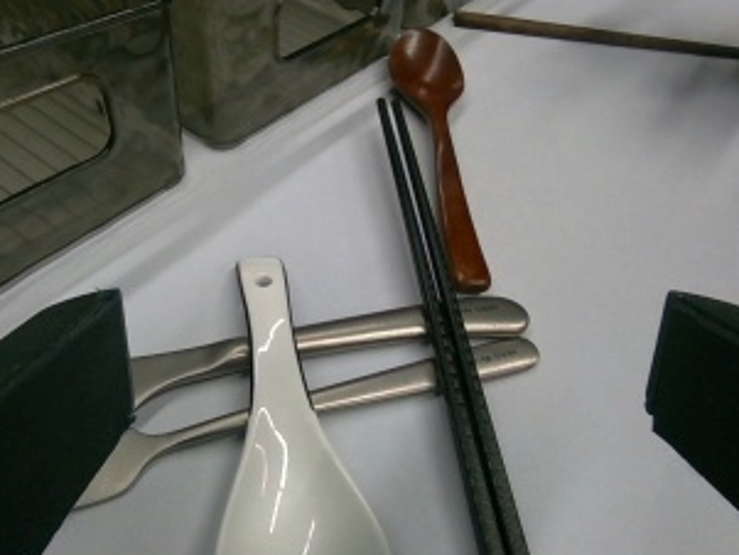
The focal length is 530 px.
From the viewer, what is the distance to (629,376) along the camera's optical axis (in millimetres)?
197

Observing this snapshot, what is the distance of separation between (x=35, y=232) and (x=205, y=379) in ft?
0.26

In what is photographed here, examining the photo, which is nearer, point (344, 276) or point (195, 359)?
point (195, 359)

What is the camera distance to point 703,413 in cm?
8.1

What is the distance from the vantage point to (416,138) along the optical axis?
27.1cm

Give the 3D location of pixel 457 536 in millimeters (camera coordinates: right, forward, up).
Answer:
(25, 152, -73)

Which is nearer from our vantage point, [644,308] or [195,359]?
[195,359]

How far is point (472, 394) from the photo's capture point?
6.81 inches

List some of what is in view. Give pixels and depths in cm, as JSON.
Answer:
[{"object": "ceramic spoon", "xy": [290, 457], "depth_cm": 14.7}]

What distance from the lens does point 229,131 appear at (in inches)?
9.35

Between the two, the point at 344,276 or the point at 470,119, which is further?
the point at 470,119

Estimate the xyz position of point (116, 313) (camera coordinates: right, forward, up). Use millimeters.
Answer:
(-39, 79, -5)

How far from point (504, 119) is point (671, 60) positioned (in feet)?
0.54

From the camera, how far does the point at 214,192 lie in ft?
0.74

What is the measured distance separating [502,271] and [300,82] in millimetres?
134

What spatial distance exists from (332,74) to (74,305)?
0.23 m

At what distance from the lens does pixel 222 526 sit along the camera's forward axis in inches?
5.17

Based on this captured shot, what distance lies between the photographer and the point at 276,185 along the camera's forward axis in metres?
0.23
